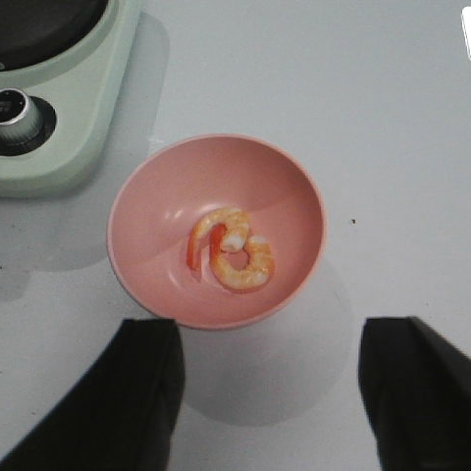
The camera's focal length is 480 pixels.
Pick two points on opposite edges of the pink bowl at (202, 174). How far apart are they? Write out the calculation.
Real span: about 13.2 cm
Opposite edges: (107, 231), (324, 231)
Span in the image = 324 - 107 = 217 px
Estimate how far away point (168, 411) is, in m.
0.095
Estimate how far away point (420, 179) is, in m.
0.382
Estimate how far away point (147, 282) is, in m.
0.307
